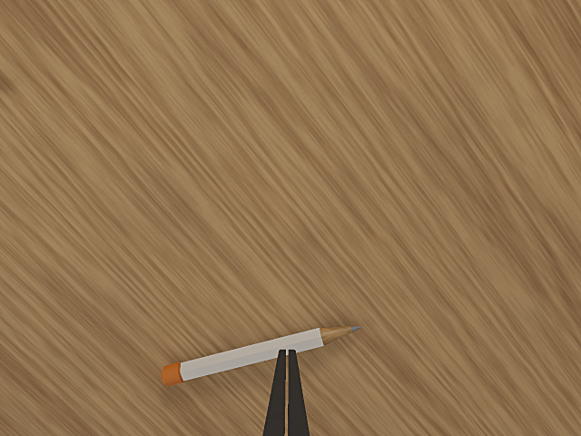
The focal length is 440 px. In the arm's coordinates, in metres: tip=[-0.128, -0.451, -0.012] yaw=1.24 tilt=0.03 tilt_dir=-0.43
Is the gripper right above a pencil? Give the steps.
Pencil: at (251, 353)
Spot straight below the gripper: (288, 309)
Offset right in the image ≈ -0.016 m
Offset up in the image ≈ -0.017 m
Image right, in the arm's axes = (cos(yaw), sin(yaw)) = (cos(1.24), sin(1.24)) = (0.325, 0.946)
Image up, in the arm's axes = (-sin(yaw), cos(yaw)) = (-0.946, 0.325)
Move = offset right · image right + offset up · image up = -0.016 · (0.325, 0.946) + (-0.017) · (-0.946, 0.325) = (0.011, -0.021) m
Target = tip + move = (-0.128, -0.451) + (0.011, -0.021) = (-0.117, -0.472) m
Length of the move = √(0.011² + (-0.021)²) = 0.024 m
Lined up (within 0.02 m)? 0.024 ≥ 0.02, so no
